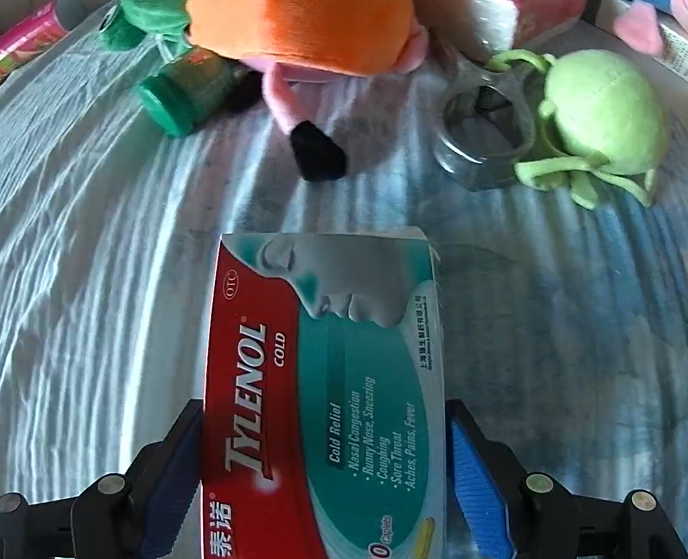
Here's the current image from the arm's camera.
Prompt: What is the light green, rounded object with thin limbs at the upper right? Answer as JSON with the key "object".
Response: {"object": "plush toy"}

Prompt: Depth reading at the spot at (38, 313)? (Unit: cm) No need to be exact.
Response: approximately 16cm

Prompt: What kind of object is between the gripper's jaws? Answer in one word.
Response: Box

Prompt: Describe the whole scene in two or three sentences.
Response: A black gripper with blue pads has a red and teal Tylenol Cold box between its jaws, above a surface covered with a wrinkled, pale bluish cloth. Farther back are several plush toys, including an orange one and a light green one with thin limbs, along with a small container with a green lid and a clear, ring-shaped item. More items are partly cut off at the top edge.

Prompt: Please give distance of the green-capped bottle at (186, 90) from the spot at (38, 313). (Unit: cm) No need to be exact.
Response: approximately 14cm

